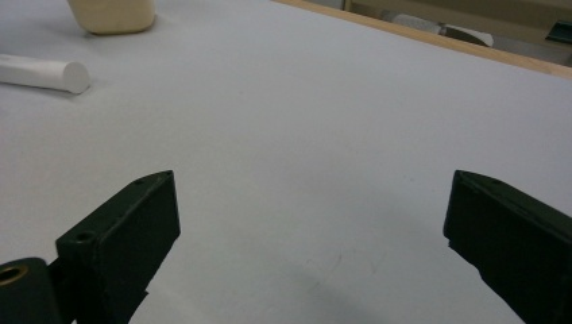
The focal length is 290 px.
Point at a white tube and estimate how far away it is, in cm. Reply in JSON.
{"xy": [60, 76], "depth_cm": 23.9}
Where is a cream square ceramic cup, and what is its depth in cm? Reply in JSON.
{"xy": [104, 16], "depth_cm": 32.1}
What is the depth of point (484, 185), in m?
0.079
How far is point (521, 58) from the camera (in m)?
0.367
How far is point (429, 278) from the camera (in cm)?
14.8
